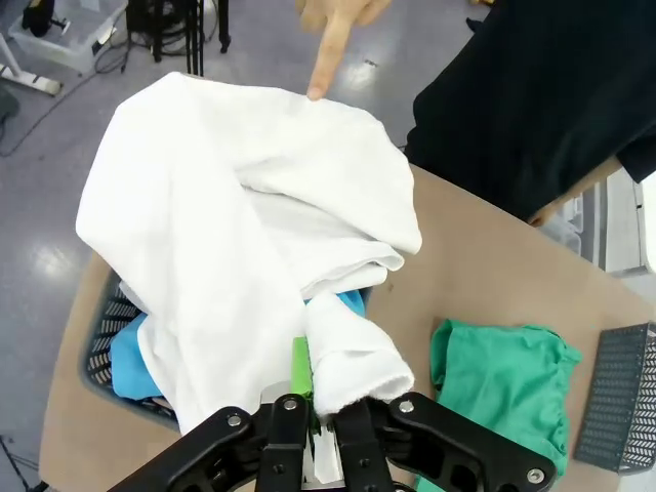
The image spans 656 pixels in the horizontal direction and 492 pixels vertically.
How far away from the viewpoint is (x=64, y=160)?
1.157 meters

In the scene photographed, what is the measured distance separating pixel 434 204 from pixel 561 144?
0.262 m

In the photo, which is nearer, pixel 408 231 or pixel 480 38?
pixel 408 231

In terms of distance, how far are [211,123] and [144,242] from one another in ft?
0.346

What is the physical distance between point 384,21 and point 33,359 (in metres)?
2.286

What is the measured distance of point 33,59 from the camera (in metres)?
1.160

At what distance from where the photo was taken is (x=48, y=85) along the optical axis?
3.753ft

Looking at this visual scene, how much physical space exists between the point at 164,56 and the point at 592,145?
1.583m

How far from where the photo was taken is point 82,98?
1.215m

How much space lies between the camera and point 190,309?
21.3 centimetres

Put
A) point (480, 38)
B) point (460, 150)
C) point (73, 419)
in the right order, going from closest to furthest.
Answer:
point (73, 419), point (480, 38), point (460, 150)

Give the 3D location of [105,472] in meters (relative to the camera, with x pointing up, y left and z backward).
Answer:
(-0.273, 0.274, -0.337)

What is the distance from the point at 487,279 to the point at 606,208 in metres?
2.203

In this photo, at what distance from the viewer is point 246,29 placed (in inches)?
58.49

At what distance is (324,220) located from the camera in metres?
0.316

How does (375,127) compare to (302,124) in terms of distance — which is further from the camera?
(375,127)

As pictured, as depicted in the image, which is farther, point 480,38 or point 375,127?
point 480,38

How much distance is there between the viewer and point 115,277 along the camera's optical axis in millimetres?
287

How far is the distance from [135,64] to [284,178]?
1481mm

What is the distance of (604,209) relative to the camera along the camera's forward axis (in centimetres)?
199.2

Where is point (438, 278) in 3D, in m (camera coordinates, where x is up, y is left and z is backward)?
(-0.040, -0.158, -0.513)

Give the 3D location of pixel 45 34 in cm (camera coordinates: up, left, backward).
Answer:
(103.6, 135.5, -117.2)

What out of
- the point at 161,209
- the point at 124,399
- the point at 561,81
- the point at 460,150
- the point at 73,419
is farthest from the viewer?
the point at 460,150
